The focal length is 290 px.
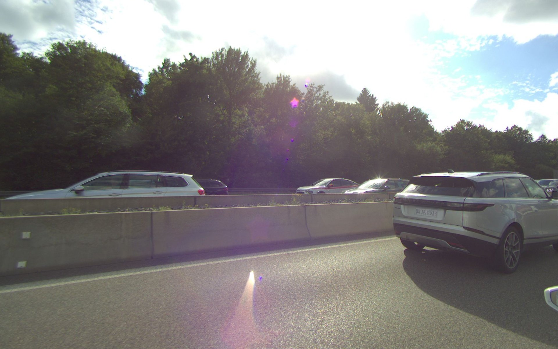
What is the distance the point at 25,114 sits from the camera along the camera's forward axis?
83.1 feet

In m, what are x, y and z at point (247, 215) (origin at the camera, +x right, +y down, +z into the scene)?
(-0.74, 0.83, 6.30)

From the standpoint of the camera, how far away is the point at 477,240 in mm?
4152

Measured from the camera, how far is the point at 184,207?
256 inches

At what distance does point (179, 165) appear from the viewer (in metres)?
33.2

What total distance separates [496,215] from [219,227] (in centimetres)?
495

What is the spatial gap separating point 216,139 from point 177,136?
5.54 metres

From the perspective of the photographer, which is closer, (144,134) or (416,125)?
(144,134)

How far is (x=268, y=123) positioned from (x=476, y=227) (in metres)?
37.7

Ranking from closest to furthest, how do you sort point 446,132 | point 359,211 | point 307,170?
point 359,211 → point 307,170 → point 446,132

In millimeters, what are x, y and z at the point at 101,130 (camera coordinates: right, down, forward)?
(-18476, -4572, 29487)

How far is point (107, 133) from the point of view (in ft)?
97.6

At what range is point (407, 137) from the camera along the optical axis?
54402mm

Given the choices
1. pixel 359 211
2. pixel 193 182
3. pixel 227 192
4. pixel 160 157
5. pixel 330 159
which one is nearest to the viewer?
pixel 359 211

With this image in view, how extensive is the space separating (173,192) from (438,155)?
194 feet

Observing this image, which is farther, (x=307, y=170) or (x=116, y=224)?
(x=307, y=170)

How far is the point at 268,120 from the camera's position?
43.6 metres

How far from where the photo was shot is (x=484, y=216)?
14.2ft

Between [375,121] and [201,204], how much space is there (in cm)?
4962

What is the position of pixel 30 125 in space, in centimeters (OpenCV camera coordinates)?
(-2336, -456, 2663)

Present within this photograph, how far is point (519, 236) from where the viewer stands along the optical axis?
5.08 metres

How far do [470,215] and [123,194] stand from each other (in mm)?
6516
